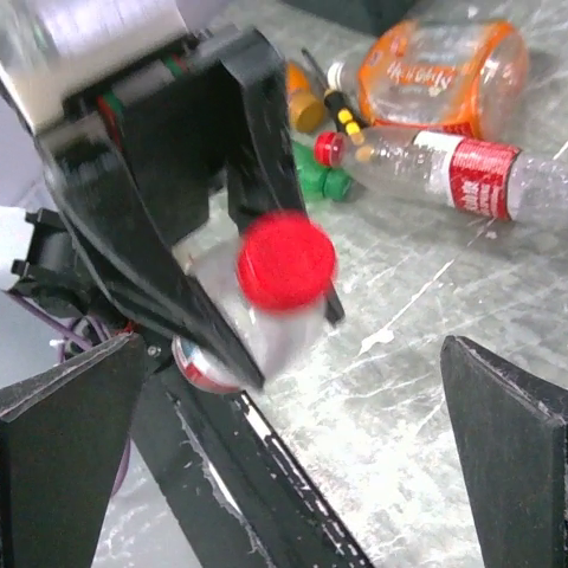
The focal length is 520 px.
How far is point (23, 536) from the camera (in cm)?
8.7
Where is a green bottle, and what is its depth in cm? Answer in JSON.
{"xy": [327, 182], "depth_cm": 49.1}
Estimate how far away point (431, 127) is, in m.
0.440
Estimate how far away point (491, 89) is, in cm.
42.8
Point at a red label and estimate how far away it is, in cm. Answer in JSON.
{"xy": [483, 159], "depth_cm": 38.9}
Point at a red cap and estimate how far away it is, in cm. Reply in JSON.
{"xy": [288, 251], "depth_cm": 16.6}
